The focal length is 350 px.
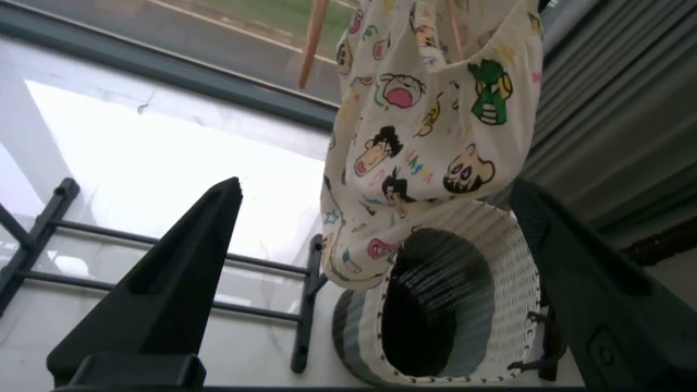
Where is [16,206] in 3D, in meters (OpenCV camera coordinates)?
(-0.933, 0.030, 0.986)

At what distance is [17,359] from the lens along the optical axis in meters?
0.789

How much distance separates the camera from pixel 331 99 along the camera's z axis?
5.027ft

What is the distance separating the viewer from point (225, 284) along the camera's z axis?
1.068 meters

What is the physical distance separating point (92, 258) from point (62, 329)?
19.5 cm

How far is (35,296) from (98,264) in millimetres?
149

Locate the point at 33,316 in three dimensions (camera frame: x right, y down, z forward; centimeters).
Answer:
(-76.4, 29.4, 84.9)

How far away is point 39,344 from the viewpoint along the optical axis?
0.820 meters

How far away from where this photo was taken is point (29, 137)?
44.10 inches

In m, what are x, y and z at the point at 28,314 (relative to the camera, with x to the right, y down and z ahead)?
(-0.775, 0.289, 0.849)

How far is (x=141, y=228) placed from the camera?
1.078 meters

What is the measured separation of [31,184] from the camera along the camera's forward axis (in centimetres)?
103.6

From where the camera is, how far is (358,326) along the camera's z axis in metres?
0.871

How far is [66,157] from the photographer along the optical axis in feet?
3.692
